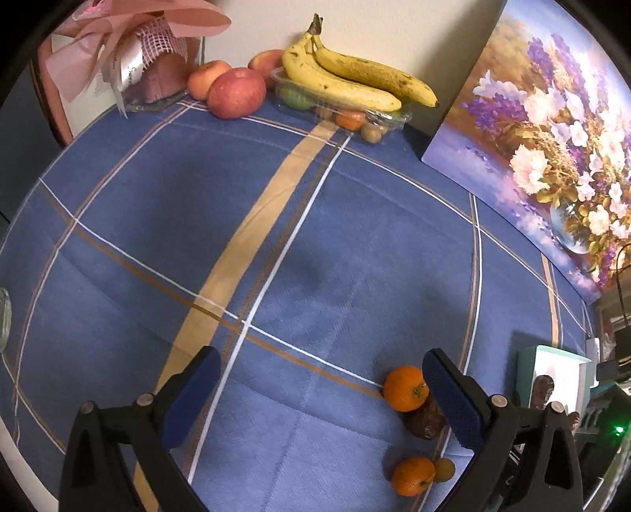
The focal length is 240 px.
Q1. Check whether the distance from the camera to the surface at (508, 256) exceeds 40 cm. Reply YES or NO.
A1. NO

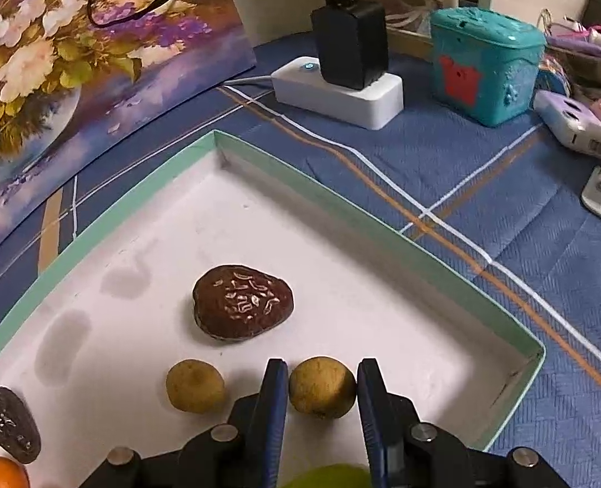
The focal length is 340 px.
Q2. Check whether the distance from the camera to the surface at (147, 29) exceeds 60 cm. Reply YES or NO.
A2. NO

